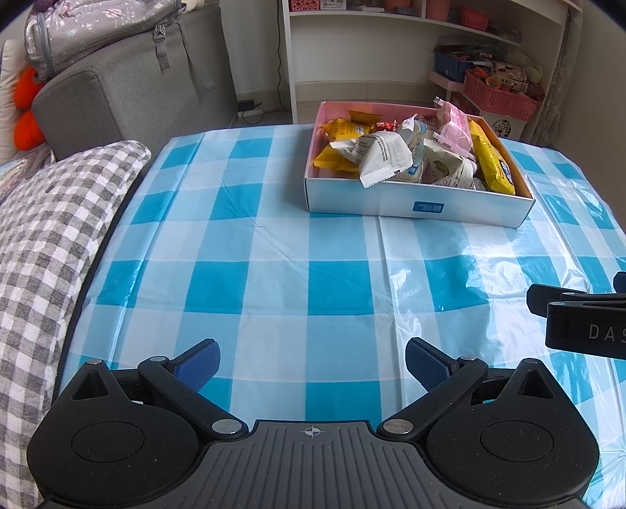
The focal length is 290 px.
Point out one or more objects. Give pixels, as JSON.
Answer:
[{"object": "backpack", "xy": [90, 27]}]

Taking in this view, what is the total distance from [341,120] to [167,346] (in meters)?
0.327

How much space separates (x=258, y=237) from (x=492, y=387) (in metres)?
0.253

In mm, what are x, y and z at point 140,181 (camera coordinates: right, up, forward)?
(-263, 135, 372)

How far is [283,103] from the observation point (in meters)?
1.079

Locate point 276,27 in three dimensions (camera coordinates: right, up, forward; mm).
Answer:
(-145, 951, 847)

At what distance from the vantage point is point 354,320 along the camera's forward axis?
0.778 ft

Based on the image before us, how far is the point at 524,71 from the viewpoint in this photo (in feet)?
2.236

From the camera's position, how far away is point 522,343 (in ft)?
0.678

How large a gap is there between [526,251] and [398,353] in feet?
0.644

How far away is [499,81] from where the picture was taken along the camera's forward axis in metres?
0.719

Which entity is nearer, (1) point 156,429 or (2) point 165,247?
(1) point 156,429

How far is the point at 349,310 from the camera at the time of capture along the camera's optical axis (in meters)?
0.243

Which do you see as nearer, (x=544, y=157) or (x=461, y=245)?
(x=461, y=245)

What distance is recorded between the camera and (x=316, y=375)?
8.35 inches

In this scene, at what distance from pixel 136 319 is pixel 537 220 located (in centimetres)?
47.0

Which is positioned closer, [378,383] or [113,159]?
[378,383]

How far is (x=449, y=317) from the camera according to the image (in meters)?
0.232
